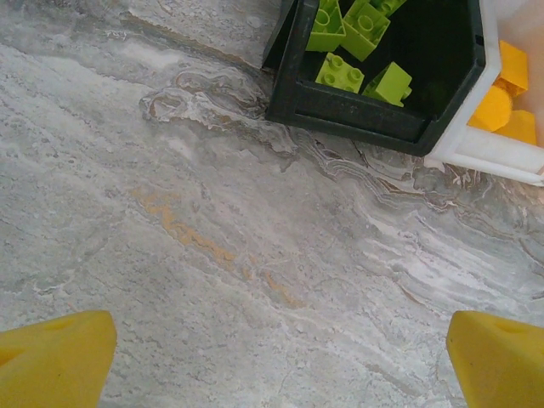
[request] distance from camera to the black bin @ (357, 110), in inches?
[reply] Approximately 8.2 in.
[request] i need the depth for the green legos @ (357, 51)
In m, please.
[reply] 0.255 m from the camera.
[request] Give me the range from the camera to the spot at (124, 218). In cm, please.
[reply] About 18.8 cm.
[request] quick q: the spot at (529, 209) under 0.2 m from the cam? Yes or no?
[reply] No.
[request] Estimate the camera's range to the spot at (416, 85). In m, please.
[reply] About 0.243 m from the camera.
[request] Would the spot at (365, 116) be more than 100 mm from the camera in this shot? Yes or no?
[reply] Yes.
